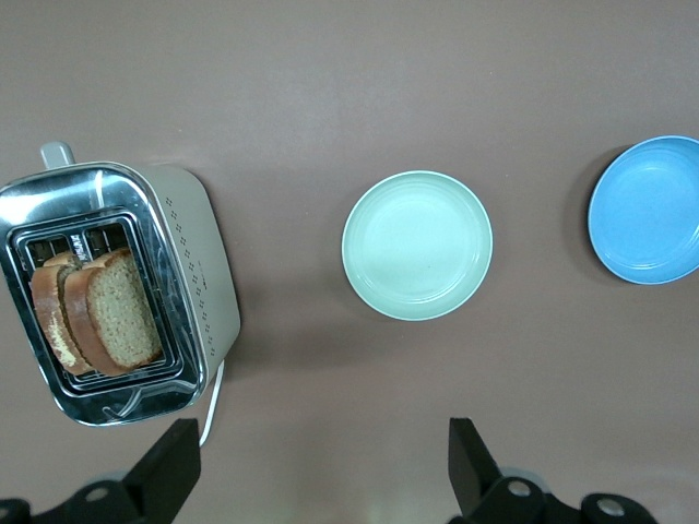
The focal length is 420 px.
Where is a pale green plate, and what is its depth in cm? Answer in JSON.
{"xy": [418, 234], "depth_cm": 57.1}
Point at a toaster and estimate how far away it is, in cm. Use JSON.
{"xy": [89, 210], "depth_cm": 36.9}
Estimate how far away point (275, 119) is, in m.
0.535
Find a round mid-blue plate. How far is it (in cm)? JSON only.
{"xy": [644, 204], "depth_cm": 57.5}
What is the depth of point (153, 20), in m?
0.505
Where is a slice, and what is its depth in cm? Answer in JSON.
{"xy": [110, 317], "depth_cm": 36.5}
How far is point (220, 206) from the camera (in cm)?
55.4
